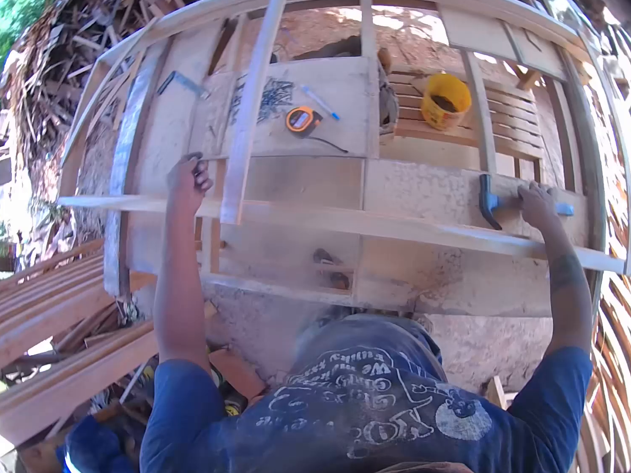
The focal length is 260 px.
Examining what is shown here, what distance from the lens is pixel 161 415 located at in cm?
19.9

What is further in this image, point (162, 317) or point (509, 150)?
point (509, 150)

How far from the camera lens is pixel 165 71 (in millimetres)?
708

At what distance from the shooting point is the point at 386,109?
0.833 m

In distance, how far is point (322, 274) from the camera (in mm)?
1348

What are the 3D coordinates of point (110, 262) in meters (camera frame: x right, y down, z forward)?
(-0.727, 0.088, 0.711)

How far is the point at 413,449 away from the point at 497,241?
15.21 inches

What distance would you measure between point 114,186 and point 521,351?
2.302m

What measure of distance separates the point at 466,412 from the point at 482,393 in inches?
64.15

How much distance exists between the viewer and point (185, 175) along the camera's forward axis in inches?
15.38

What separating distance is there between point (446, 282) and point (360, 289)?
0.202 m

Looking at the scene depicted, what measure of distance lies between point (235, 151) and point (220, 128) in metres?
0.236

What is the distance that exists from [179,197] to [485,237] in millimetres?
529

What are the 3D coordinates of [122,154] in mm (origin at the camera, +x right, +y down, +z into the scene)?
(-687, -304, 709)

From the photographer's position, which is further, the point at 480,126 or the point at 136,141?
the point at 136,141

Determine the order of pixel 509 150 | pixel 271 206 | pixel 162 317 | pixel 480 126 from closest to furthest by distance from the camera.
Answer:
1. pixel 162 317
2. pixel 480 126
3. pixel 509 150
4. pixel 271 206

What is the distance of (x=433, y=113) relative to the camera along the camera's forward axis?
2.509ft

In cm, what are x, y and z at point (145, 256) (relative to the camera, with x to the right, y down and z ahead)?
(-55.5, 6.1, 71.9)

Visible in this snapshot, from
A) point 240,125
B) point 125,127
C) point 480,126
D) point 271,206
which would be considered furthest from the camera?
point 271,206

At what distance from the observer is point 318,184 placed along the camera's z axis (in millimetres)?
1268

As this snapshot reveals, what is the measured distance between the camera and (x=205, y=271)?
0.665m

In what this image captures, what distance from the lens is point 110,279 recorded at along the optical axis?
711mm

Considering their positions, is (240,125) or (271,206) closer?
(240,125)
